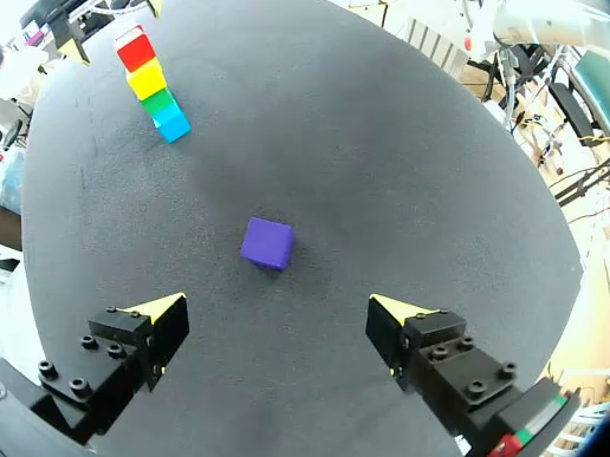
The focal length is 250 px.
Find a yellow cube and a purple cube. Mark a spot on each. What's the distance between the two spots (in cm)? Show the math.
Yellow cube: at (144, 80), depth ~ 18.5 cm
Purple cube: at (268, 240), depth ~ 17.3 cm
Offset in the image plane ~ 18.2 cm
Depth offset = 18.5 - 17.3 = 1.2 cm
Straight-line distance = sqrt(offset in the image plane**2 + depth offset**2) = sqrt(18.2**2 + 1.2**2) = 18.2 cm
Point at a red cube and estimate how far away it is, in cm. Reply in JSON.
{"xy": [135, 49], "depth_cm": 16.0}
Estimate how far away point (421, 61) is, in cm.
26.3
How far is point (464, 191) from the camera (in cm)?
19.6
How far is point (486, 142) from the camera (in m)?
0.211
